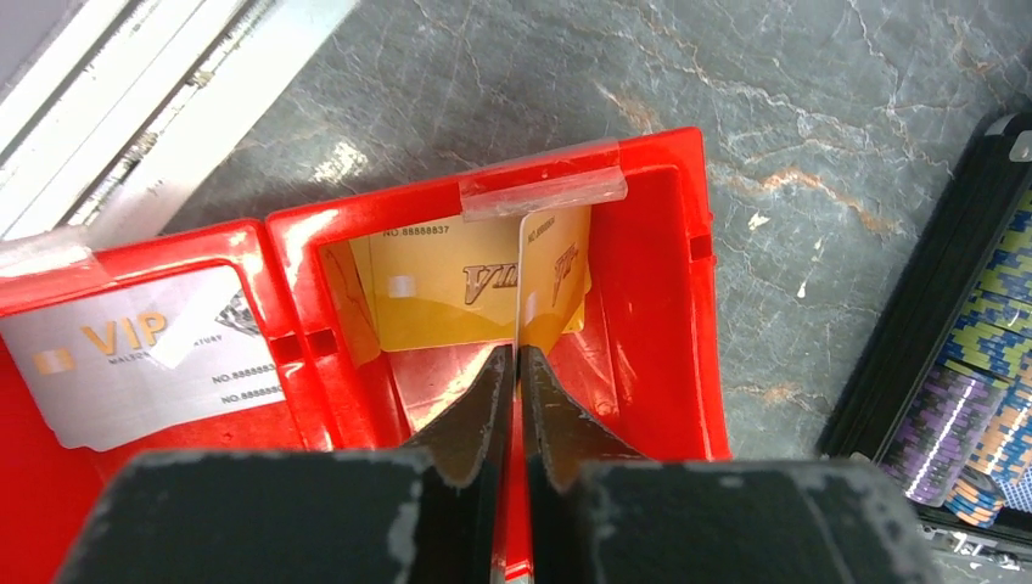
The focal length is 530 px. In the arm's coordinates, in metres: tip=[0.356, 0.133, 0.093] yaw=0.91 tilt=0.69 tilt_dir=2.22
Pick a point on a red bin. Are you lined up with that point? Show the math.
Red bin: pixel (663, 304)
Spot straight below the gripper: (483, 303)
Error right in the picture ≈ 0.055 m
Error up in the picture ≈ 0.009 m
Picture right, in the arm's axes = (cos(yaw), sin(yaw)) = (cos(0.91), sin(0.91)) = (0.614, 0.790)
Picture up, in the arm's axes = (-sin(yaw), cos(yaw)) = (-0.790, 0.614)
Move = error right · picture right + error up · picture up = 0.055 · (0.614, 0.790) + 0.009 · (-0.790, 0.614) = (0.027, 0.049) m
Goal = tip + move = (0.356, 0.133) + (0.027, 0.049) = (0.383, 0.182) m
Length of the move = √(0.027² + 0.049²) = 0.056 m
Lined up (within 0.02 m)? 0.056 ≥ 0.02, so no
